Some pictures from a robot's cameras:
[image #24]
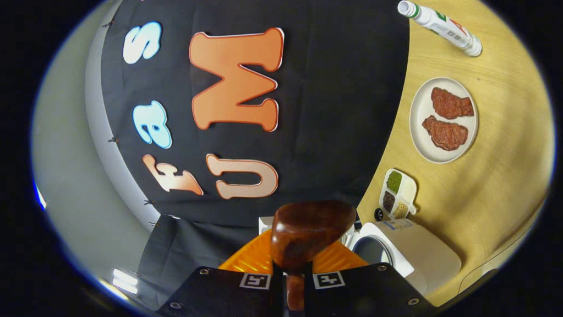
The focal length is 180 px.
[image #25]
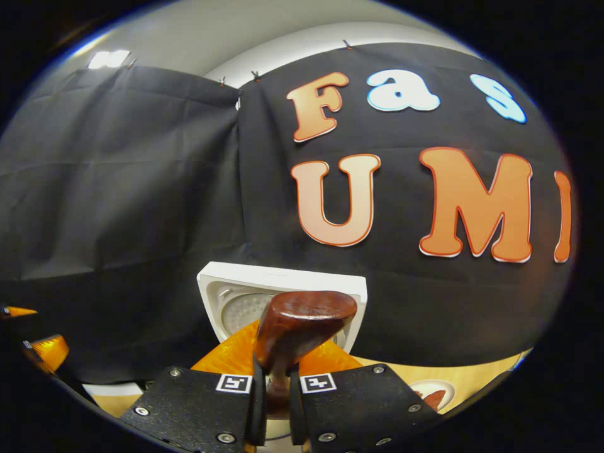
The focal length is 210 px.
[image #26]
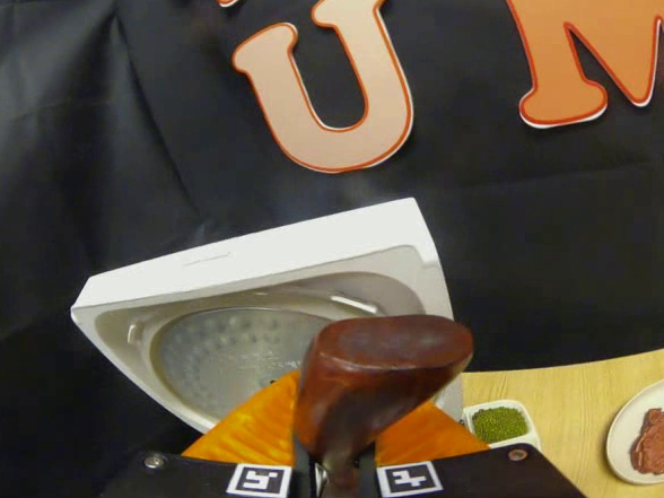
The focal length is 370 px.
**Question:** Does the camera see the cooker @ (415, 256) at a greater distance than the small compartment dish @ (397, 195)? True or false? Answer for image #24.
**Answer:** false

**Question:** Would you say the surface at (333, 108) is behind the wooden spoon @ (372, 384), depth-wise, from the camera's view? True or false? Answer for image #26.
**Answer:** true

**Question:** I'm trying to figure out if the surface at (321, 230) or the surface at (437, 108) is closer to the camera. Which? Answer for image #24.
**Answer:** surface at (321, 230)

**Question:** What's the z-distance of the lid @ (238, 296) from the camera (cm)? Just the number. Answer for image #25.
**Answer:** 26.8

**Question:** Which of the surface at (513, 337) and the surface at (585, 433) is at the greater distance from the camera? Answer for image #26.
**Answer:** surface at (513, 337)

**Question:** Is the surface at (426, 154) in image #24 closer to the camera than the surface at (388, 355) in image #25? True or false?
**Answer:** true

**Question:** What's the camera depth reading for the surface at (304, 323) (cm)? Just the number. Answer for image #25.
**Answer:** 6.2

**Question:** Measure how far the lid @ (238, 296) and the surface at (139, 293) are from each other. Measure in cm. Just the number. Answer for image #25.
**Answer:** 62.0

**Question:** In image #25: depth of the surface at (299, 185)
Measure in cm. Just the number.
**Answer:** 72.7

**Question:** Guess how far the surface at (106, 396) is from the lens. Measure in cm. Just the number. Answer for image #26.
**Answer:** 62.8

